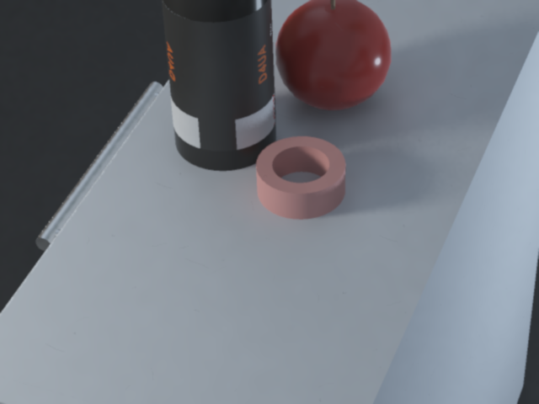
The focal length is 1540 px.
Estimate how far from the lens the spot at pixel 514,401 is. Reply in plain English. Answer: It's 129.7 cm away.
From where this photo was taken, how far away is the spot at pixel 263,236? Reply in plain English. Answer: The depth is 84.5 cm.
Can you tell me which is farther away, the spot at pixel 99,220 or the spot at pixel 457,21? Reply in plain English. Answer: The spot at pixel 457,21, it's more distant.
